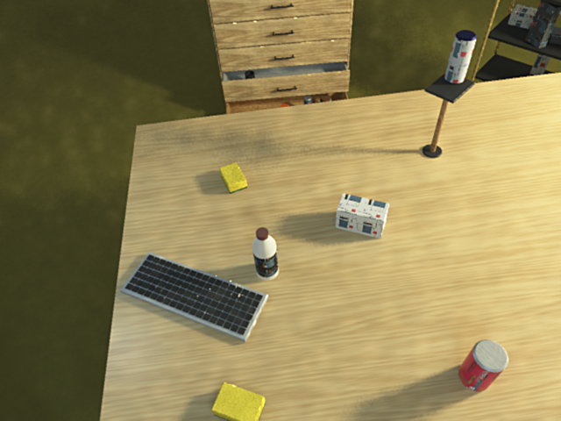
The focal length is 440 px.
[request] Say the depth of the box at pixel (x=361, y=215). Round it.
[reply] The camera is 117cm from the box at pixel (x=361, y=215).
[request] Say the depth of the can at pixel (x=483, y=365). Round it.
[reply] The camera is 86cm from the can at pixel (x=483, y=365).
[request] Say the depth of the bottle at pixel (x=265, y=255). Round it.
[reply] The camera is 106cm from the bottle at pixel (x=265, y=255).
